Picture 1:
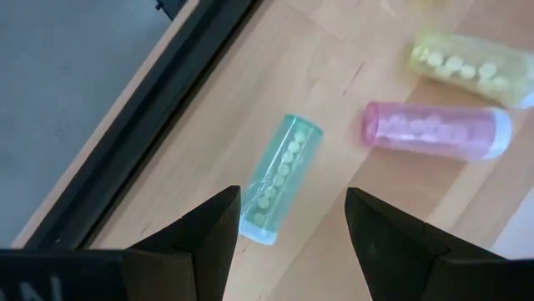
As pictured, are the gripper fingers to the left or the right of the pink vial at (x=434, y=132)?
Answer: Left.
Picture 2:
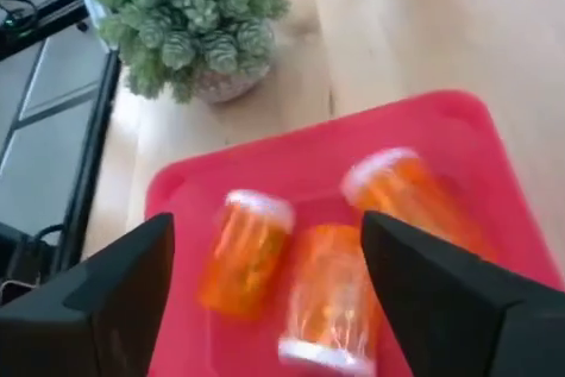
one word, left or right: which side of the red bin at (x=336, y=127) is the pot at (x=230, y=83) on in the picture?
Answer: Left.
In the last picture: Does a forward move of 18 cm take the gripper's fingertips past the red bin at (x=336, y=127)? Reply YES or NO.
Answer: YES.
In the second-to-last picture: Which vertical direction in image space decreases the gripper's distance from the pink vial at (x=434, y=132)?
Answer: Up.
